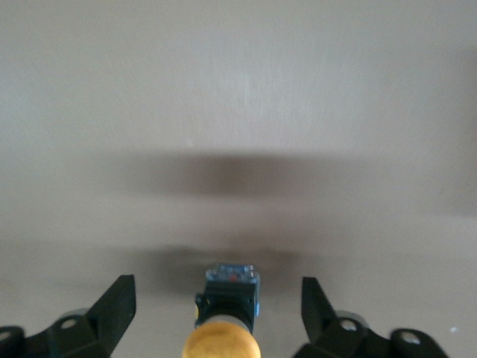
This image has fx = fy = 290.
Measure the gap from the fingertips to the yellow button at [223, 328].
28 millimeters.
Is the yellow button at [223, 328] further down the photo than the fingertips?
Yes.
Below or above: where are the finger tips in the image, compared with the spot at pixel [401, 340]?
Above.
